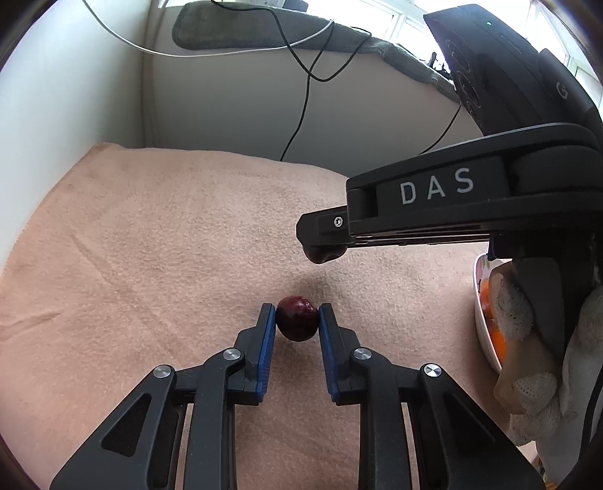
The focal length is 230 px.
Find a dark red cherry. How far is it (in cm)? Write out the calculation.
Position in the image: (297, 319)
Opposite edges: (297, 295), (297, 342)
Apparent size = 342 - 295 = 47 px
Physical size ≈ 2.4 cm
Depth = focal length * physical size / apparent size = 230 * 2.4 / 47 = 11.7 cm
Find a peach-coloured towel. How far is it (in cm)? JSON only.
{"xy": [151, 245], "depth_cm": 13.9}
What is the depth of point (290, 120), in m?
0.325
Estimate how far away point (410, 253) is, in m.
0.208
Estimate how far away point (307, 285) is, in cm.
15.7
